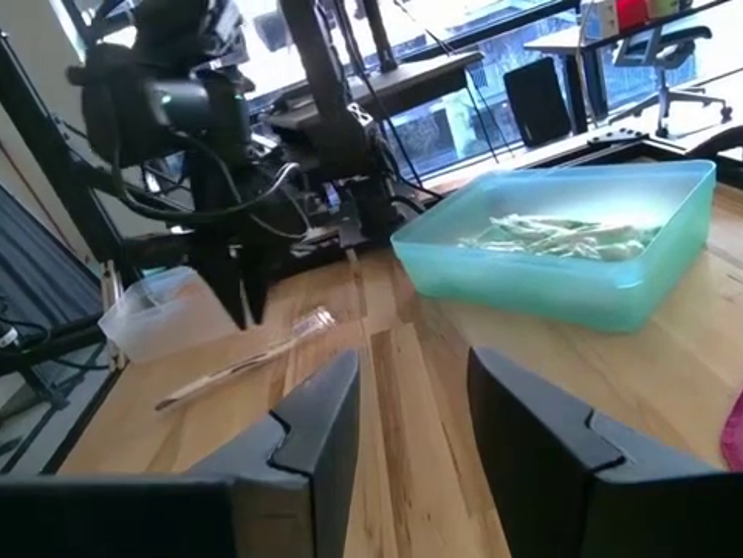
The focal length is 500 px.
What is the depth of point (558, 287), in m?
0.398
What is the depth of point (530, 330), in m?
0.422
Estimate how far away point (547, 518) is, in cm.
6.9
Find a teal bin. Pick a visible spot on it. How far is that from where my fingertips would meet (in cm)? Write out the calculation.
Where the fingertips would meet: at (422, 364), depth ≈ 10.9 cm
Teal bin: at (602, 295), depth ≈ 37.1 cm
Ahead = object depth − fingertip depth = 37.1 − 10.9 = 26.2 cm
Right of the fingertips ≈ 15.9 cm
Down from the fingertips ≈ -0.6 cm
Straight-line distance = √(ahead² + right² + down²) = √(26.2² + 15.9² + (-0.6)²) = 30.7 cm
